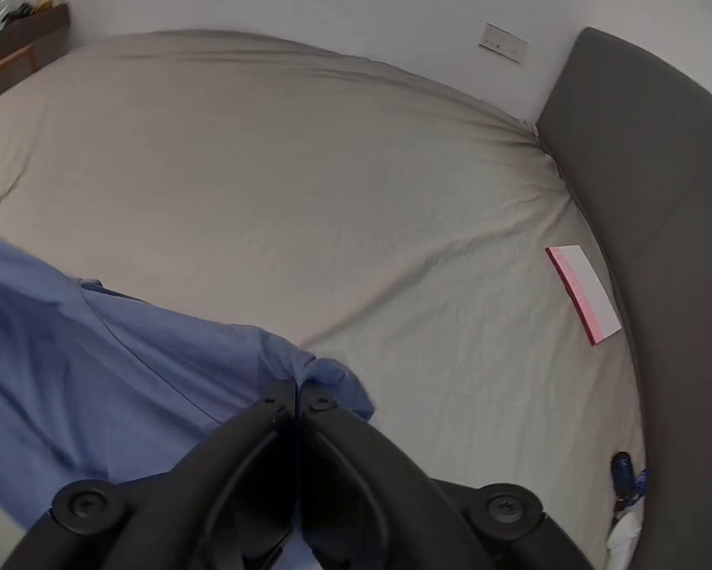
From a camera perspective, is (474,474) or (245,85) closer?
(474,474)

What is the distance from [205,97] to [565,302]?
84.7 centimetres

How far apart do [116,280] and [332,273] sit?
263 mm

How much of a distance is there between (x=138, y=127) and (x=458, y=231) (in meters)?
0.62

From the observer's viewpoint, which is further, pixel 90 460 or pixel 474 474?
pixel 474 474

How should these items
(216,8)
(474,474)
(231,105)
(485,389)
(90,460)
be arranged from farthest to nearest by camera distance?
(216,8) → (231,105) → (485,389) → (474,474) → (90,460)

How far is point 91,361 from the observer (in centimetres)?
21.2

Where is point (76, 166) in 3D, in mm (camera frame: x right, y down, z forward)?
(-474, -199, 332)

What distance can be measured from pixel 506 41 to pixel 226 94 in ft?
3.23

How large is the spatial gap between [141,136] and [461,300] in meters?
0.61

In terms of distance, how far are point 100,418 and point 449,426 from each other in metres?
0.35

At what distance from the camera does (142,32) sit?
2.486ft

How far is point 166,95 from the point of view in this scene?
0.50 m

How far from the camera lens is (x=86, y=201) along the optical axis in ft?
1.01

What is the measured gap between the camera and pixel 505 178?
0.64 metres

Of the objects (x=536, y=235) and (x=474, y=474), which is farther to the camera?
(x=536, y=235)

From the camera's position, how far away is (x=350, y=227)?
41.3cm

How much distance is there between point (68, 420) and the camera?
0.18m

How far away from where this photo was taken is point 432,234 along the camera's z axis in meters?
0.45

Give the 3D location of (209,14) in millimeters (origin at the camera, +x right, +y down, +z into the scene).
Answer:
(-523, -1058, 742)

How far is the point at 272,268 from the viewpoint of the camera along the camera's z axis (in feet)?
1.13

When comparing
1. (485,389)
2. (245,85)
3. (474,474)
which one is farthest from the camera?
(245,85)

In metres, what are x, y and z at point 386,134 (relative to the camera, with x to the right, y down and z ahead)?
(0.075, -0.317, 0.589)
